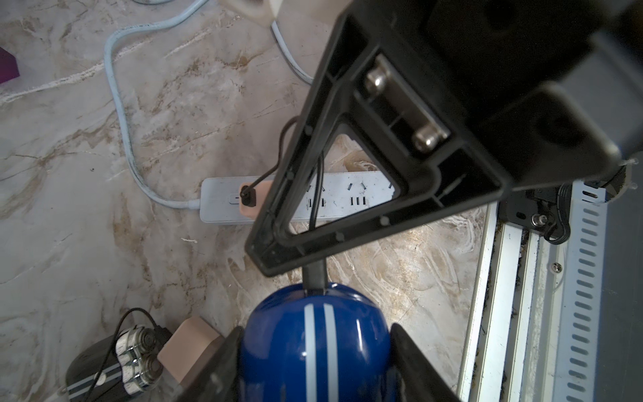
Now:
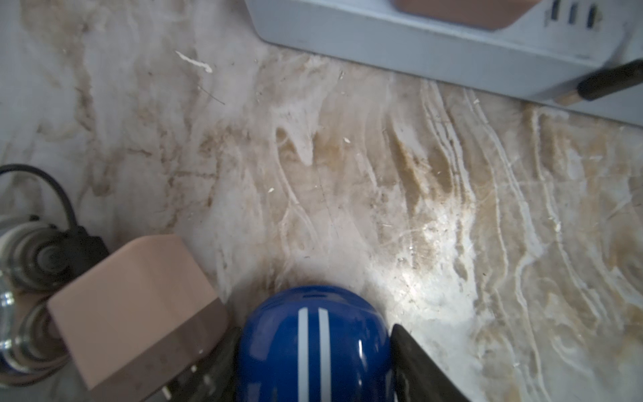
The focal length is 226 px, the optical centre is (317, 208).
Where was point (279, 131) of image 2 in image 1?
[229, 259]
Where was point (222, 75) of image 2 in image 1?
[201, 242]
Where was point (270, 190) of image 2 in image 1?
[229, 285]
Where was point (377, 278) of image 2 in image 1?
hidden
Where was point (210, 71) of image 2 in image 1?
[196, 242]
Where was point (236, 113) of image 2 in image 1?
[209, 257]
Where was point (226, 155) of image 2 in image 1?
[208, 275]
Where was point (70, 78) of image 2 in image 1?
[138, 261]
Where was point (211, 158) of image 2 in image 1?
[202, 279]
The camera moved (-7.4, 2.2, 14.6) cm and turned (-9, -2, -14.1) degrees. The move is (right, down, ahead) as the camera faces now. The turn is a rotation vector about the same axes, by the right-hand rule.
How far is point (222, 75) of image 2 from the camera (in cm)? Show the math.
Same point in image 1: (201, 242)
Lens distortion: small, but non-square pixels can throw off triangulation
Depth ≈ 10.1 cm
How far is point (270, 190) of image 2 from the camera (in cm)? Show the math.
Same point in image 1: (229, 285)
Lens distortion: small
Without the rotation = (229, 285) rotated by (9, 2, 14.1) degrees = (229, 225)
Parallax in x = 229 − 270 = -41 px
Pixels from centre = 229 − 317 = -88 px
Depth = (focal length × move right − pixels from centre × move ahead) / parallax = (226 × (-7.4) − (-88) × 14.6) / (-41) = (-1672.4 − (-1284.8)) / (-41) = -387.6 / (-41) = 9.5 cm
